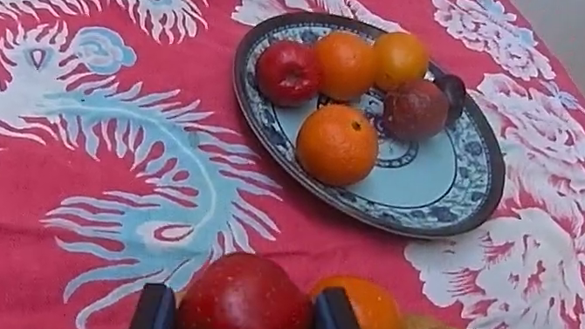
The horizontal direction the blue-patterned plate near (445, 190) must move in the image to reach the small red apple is left.
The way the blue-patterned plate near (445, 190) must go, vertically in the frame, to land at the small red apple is up.
